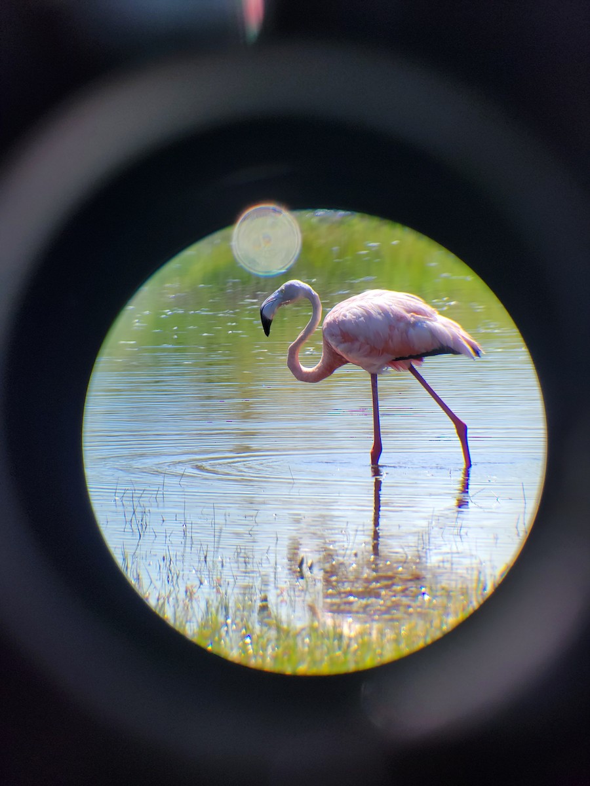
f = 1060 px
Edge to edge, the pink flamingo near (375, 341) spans 2.7 ft.
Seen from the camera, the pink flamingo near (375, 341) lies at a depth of 13.0 ft.
